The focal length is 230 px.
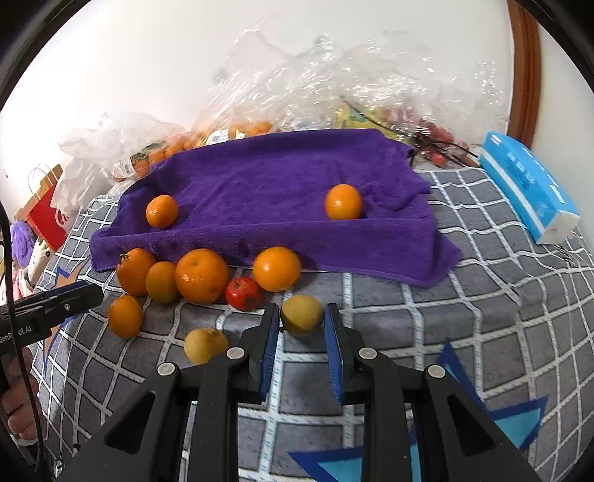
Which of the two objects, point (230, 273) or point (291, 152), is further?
point (291, 152)

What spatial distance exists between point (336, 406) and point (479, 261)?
0.539 feet

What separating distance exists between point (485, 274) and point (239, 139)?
1.145ft

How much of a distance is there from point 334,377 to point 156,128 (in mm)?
467

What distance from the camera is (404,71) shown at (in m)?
0.291

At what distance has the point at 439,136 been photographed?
27.1 cm

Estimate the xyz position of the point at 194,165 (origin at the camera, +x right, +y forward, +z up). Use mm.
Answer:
(-169, 315, 138)

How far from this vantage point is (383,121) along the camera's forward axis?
28.6 cm

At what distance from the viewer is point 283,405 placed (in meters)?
0.109

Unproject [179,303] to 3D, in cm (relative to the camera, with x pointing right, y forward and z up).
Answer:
(-9.8, 16.2, -4.1)

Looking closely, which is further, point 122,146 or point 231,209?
point 122,146

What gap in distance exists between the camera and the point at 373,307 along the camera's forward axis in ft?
0.468

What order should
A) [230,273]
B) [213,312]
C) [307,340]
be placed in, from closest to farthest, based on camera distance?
[307,340] → [213,312] → [230,273]

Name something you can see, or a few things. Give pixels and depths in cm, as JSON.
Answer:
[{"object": "purple towel", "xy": [278, 178], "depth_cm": 26.8}, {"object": "checked cloth", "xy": [464, 319], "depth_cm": 11.2}, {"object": "red fruit", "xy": [243, 293], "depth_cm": 14.9}, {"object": "yellow fruit", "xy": [302, 315], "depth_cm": 11.4}]

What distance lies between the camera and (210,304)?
0.523 feet

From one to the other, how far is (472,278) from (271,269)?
15.6 centimetres

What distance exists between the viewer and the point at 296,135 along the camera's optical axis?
29.5 centimetres

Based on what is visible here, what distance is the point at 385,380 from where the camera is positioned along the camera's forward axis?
62mm
